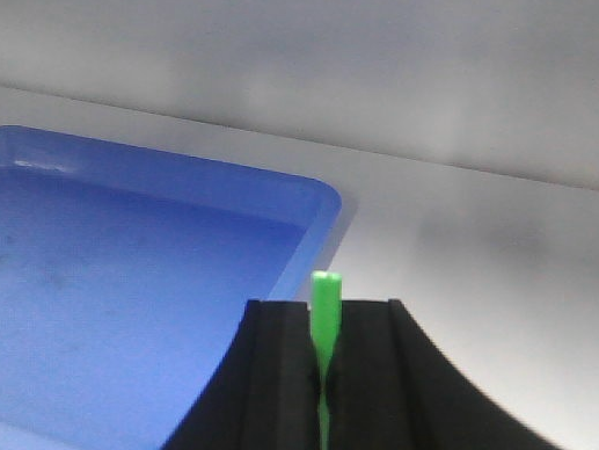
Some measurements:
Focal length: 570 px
From where the picture was taken, the spot at <14, 224> is about 426 millimeters away.
The depth of the spot at <402, 335> is 101 millimeters.
The z-distance from the camera to the spot at <479, 425> is 76 millimeters.
The range from the camera to the spot at <357, 85> is 530 millimeters.
The straight-line distance between the spot at <360, 433> and the spot at <465, 149> is 477 millimeters.
The actual distance between the spot at <70, 331> and the spot at <479, 425> is close to 303 millimeters.
Of the two, the spot at <70, 331> and the spot at <465, 149>, the one nearest the camera is the spot at <70, 331>.
